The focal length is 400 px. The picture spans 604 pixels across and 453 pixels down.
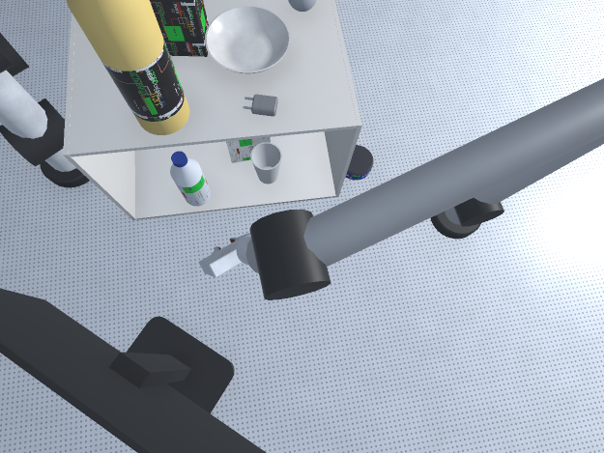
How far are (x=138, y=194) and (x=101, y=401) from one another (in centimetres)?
60.5

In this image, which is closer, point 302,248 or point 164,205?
point 302,248

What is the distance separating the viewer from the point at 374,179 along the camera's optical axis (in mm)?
1002

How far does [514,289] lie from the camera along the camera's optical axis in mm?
925

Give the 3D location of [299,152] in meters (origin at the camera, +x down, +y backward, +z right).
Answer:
(-0.189, -1.008, -0.007)

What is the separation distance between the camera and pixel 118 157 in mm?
869

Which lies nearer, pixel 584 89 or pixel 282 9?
pixel 584 89

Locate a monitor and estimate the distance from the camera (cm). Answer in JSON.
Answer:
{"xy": [127, 382], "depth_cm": 56.3}

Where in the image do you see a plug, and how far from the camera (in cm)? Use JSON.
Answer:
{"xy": [263, 104], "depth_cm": 66.8}

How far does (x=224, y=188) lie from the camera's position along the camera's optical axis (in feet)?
3.174

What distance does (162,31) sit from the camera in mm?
661

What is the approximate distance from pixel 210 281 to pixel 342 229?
493mm

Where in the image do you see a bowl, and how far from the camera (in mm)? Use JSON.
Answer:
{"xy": [247, 39], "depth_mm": 729}

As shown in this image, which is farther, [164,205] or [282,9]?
[164,205]

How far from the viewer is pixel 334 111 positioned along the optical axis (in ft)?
2.267

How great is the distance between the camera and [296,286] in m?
0.484

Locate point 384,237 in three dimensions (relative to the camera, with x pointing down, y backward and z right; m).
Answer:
(0.014, -0.517, 0.107)

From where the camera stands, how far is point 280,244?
19.48 inches

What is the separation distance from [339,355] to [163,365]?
368mm

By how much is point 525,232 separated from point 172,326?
0.859 m

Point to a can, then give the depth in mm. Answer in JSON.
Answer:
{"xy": [359, 163], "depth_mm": 975}
